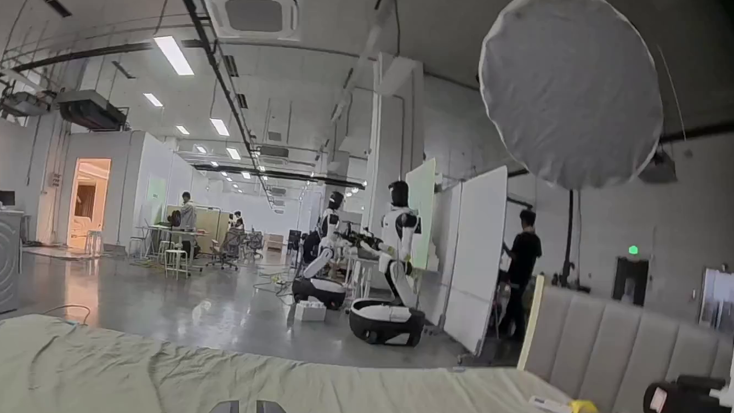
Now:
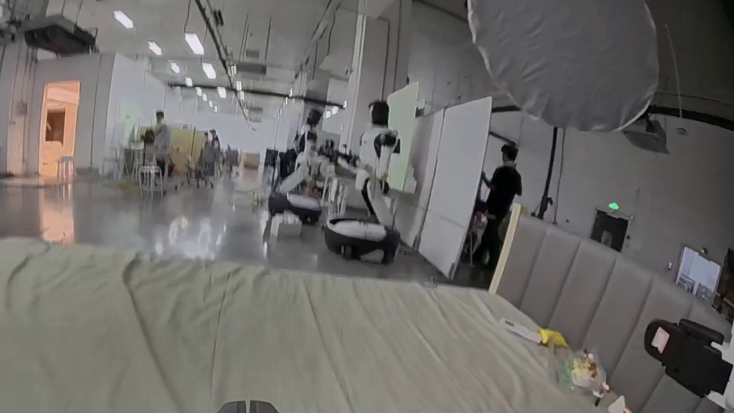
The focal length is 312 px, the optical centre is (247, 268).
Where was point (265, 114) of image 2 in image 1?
[288, 196]
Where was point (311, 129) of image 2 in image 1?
[333, 212]
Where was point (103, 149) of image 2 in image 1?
[130, 227]
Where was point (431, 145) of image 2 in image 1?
[451, 220]
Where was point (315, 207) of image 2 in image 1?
[339, 290]
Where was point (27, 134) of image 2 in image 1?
[57, 205]
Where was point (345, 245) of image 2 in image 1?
[370, 330]
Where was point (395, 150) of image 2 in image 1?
[416, 230]
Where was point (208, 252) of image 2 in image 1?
[231, 337]
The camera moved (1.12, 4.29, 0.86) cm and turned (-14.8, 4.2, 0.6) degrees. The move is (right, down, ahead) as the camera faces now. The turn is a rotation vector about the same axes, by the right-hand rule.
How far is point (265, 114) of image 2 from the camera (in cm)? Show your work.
Same point in image 1: (288, 196)
Lens distortion: too large to triangulate
Depth ≈ 671.6 cm
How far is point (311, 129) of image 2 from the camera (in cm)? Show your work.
Same point in image 1: (333, 212)
Lens distortion: too large to triangulate
Depth ≈ 372.6 cm
